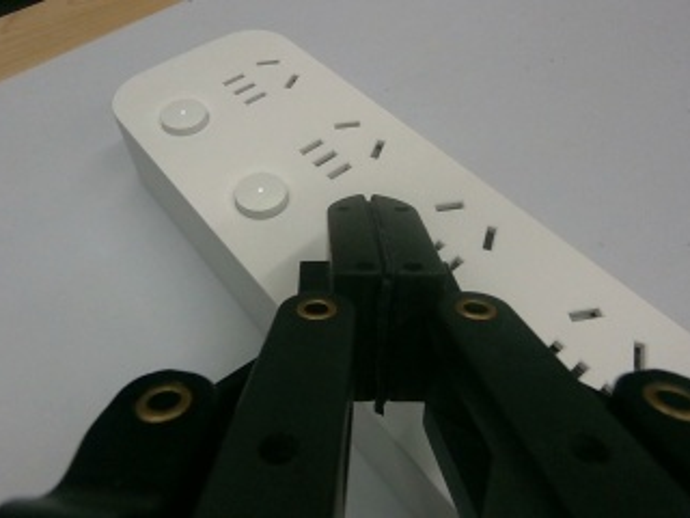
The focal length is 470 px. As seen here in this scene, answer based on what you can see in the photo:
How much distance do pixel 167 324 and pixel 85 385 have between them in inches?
1.08

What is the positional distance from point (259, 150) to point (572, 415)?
10.8 cm

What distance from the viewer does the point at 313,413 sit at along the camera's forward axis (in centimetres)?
5.6

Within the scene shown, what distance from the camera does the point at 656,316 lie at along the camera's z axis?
10.8 cm

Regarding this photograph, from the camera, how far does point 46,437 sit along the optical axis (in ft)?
0.400

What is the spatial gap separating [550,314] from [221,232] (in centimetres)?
8.2

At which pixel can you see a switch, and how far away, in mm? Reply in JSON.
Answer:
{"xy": [261, 195], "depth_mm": 124}

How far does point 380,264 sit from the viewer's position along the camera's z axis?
0.275 ft

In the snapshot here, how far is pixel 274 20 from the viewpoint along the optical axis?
0.239 metres

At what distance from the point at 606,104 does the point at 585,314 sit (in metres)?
0.132

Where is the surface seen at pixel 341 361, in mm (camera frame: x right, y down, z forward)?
(-1, 14, 65)

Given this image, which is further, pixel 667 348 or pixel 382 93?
pixel 382 93

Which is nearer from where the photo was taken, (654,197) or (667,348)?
(667,348)

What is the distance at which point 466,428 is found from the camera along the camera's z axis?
71 millimetres

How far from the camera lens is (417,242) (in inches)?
3.56

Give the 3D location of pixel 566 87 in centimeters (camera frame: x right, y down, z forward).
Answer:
(9.7, -7.5, 20.7)

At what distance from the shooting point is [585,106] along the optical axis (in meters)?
0.199
